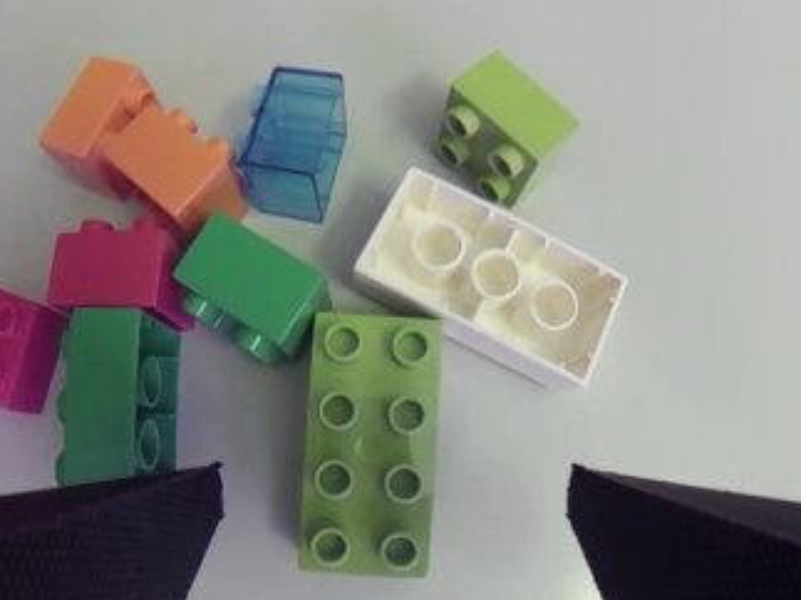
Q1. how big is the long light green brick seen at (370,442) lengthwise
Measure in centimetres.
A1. 6.1

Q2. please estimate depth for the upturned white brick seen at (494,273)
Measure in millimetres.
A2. 142

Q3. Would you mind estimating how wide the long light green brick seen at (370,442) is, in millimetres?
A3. 30

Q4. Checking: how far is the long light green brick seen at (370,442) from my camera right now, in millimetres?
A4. 129

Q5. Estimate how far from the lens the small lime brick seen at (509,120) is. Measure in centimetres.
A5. 13.5

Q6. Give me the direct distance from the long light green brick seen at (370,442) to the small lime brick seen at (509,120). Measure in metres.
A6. 0.087

